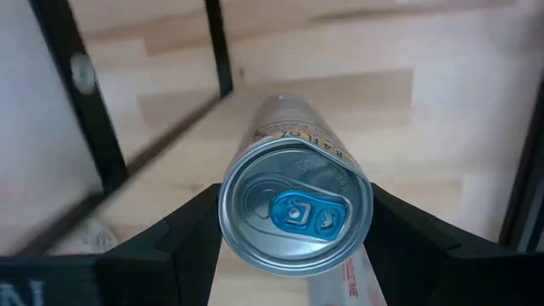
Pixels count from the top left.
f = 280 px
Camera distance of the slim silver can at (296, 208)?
9.2 centimeters

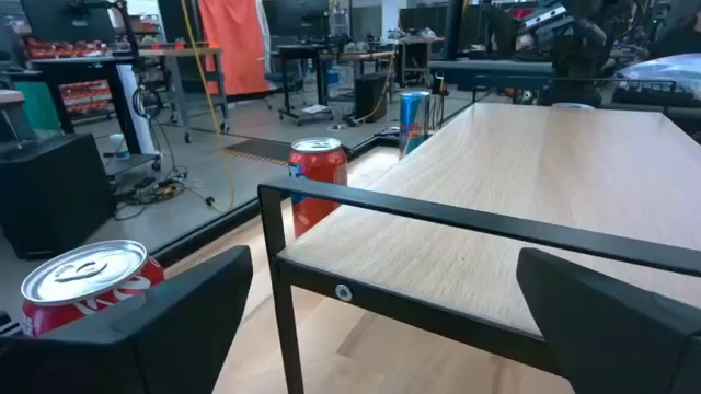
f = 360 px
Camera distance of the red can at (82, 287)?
17.5 centimeters

